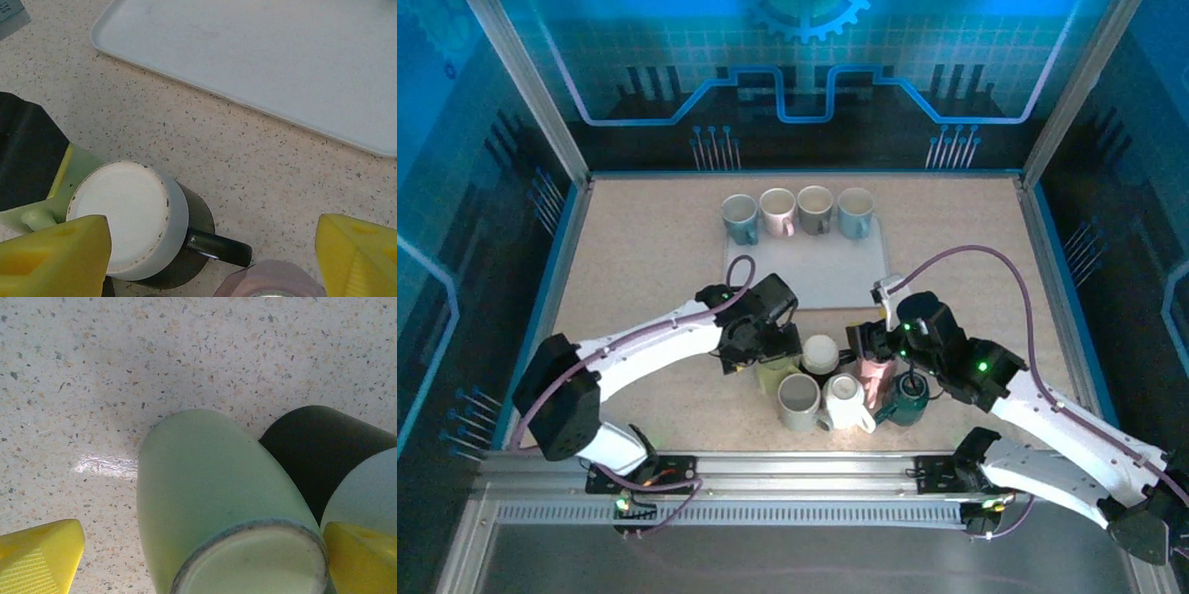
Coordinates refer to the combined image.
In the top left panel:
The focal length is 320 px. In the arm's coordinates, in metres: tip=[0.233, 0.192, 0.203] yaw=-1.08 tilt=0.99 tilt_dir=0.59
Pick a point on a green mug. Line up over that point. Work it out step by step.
Green mug: pixel (81, 167)
Where the gripper would land: (246, 267)
Offset right in the picture ≈ -0.120 m
Offset up in the picture ≈ 0.070 m
Picture right, in the arm's axes = (cos(yaw), sin(yaw)) = (cos(-1.08), sin(-1.08)) = (0.471, -0.882)
Picture up, in the arm's axes = (-sin(yaw), cos(yaw)) = (0.882, 0.471)
Move = offset right × picture right + offset up × picture up = -0.120 × (0.471, -0.882) + 0.070 × (0.882, 0.471) = (0.005, 0.139) m
New position = tip + move = (0.233, 0.192) + (0.005, 0.139) = (0.238, 0.331) m
Length of the move = √(0.005² + 0.139²) = 0.139 m
Already lined up (within 0.02 m)? 0.139 ≥ 0.02, so no
